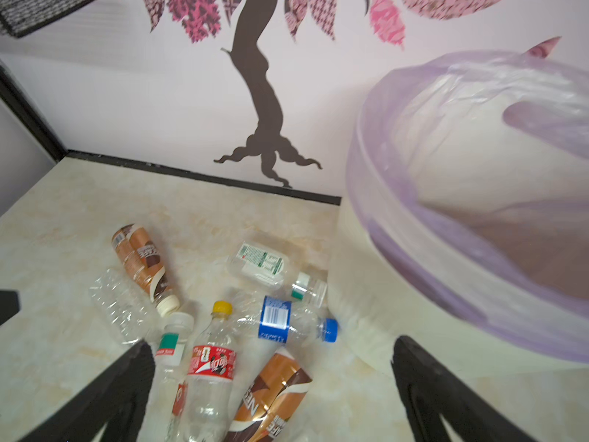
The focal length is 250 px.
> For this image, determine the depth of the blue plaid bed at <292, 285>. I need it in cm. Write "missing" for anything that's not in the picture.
missing
> what depth is the cream bin at <464, 192> at
I need it in cm. Write "missing" for anything that's not in the picture.
The camera is 37.1 centimetres from the cream bin at <464, 192>.
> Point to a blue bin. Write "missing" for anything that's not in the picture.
missing
> What depth would a depth sensor at the camera report for pixel <22, 111> (cm)?
About 51.4 centimetres.
